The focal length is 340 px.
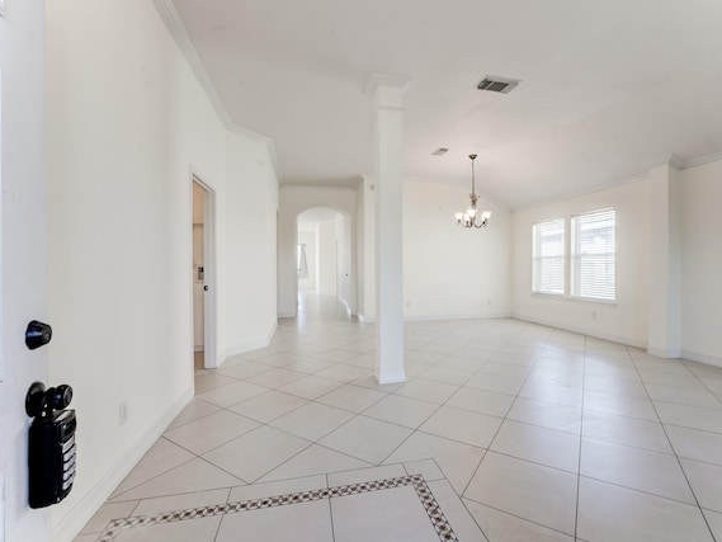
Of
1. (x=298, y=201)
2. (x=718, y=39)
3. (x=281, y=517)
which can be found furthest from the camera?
(x=298, y=201)

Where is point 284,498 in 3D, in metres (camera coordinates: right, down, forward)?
(-0.39, 1.17, 1.76)

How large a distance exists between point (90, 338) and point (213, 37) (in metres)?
2.44

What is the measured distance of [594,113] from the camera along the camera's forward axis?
379cm

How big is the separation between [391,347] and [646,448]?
204 cm

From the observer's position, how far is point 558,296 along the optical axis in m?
6.19

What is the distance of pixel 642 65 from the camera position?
284 cm

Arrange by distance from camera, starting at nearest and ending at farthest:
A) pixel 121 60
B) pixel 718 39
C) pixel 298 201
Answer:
pixel 121 60 < pixel 718 39 < pixel 298 201

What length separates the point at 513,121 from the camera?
13.6ft

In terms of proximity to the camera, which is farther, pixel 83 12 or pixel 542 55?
pixel 542 55

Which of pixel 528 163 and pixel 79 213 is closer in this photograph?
pixel 79 213

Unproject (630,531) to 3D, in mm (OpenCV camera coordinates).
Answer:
(1221, 1178, 1457)

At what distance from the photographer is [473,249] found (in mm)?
7296

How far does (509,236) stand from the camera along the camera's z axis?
7467 mm

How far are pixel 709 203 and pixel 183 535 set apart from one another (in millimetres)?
5889

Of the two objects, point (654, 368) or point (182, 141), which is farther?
point (654, 368)

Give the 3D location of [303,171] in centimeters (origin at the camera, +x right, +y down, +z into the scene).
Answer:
(-109, -194, 664)

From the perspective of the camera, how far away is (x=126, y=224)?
79.5 inches

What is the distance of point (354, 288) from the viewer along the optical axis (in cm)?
794

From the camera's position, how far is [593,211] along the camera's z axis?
540 centimetres

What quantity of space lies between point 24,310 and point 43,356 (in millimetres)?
141

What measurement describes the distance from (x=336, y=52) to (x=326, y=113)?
3.86 ft

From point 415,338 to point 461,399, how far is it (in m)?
2.53
